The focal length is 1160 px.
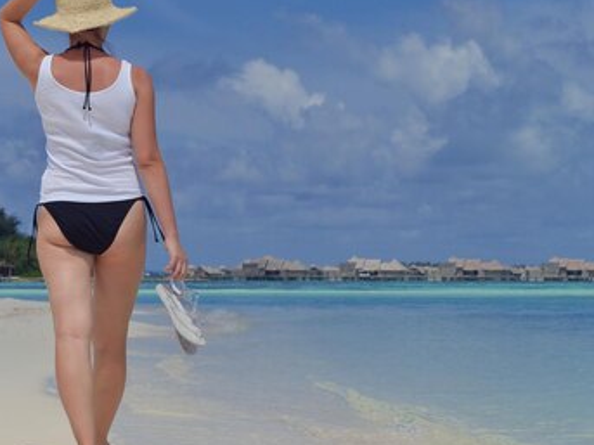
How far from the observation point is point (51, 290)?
4.65 meters

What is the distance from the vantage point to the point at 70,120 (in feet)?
15.2

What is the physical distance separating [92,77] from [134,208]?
54cm

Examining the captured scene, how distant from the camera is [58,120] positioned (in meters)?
4.64

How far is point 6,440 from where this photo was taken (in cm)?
560

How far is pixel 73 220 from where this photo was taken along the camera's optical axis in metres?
4.60

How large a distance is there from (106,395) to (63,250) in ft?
2.26

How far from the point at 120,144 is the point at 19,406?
3.00 metres

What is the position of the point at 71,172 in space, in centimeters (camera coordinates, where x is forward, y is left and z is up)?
(463, 88, 20)

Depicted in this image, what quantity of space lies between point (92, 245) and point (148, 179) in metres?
0.34

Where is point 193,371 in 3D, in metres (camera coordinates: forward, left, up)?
(11.99, 1.06, -1.53)

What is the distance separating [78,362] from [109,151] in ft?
2.76

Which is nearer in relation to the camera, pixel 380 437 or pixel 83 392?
pixel 83 392

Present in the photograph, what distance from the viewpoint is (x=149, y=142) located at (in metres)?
4.64

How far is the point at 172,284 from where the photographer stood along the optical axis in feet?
16.3

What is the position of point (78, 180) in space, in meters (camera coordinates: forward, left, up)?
(4.62, 0.85, 0.16)

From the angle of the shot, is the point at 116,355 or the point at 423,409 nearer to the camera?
the point at 116,355

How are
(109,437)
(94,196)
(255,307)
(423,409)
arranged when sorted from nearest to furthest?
1. (94,196)
2. (109,437)
3. (423,409)
4. (255,307)

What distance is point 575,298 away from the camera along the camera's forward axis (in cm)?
6542

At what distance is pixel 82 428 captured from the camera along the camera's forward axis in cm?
461

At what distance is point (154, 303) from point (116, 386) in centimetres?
4149

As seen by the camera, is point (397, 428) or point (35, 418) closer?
point (35, 418)

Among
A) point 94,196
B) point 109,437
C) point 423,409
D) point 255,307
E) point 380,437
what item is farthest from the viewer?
point 255,307
